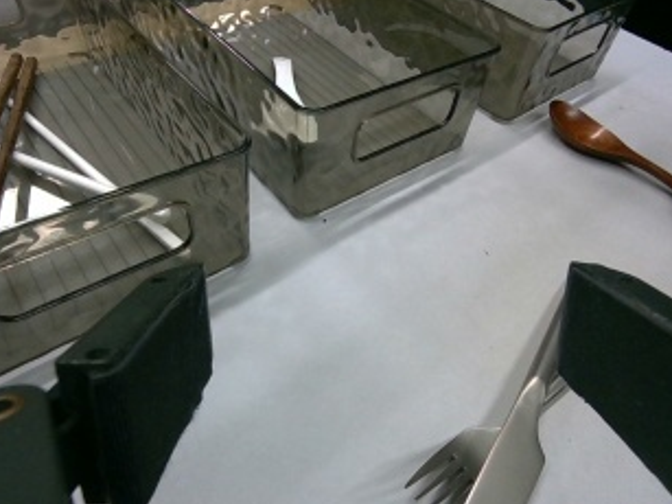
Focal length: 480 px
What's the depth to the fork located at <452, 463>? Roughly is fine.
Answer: The estimated depth of the fork located at <452, 463> from the camera is 0.20 meters.
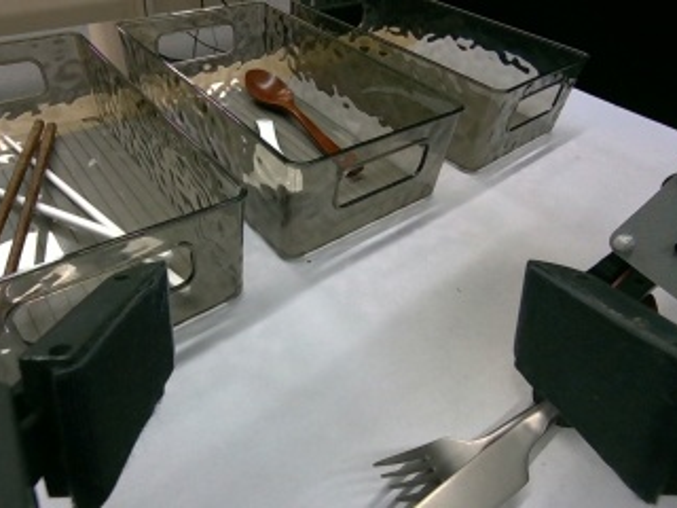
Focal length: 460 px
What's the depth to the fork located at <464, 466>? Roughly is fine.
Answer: The estimated depth of the fork located at <464, 466> from the camera is 0.22 meters.
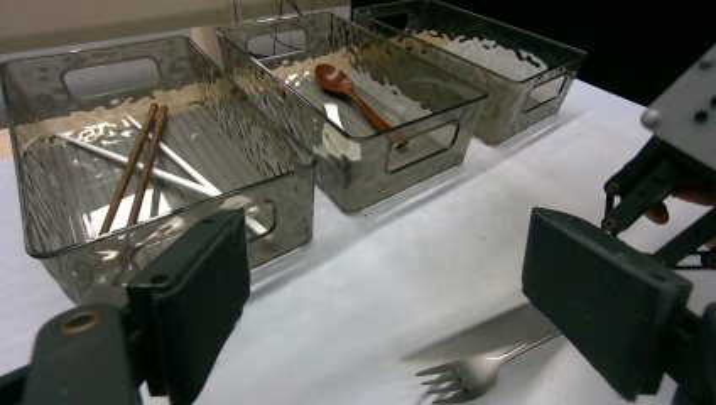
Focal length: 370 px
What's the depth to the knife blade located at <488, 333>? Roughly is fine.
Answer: The estimated depth of the knife blade located at <488, 333> from the camera is 0.24 meters.
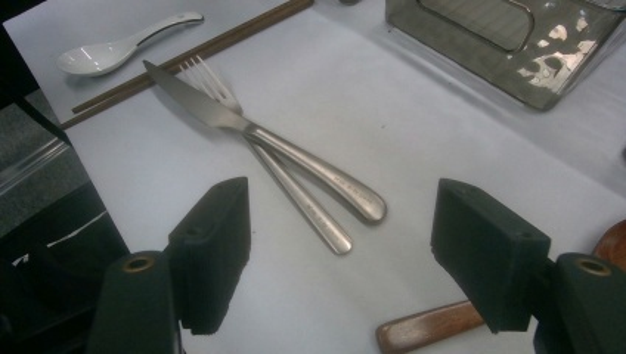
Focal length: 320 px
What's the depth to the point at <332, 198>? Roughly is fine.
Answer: The estimated depth of the point at <332, 198> from the camera is 0.21 meters.
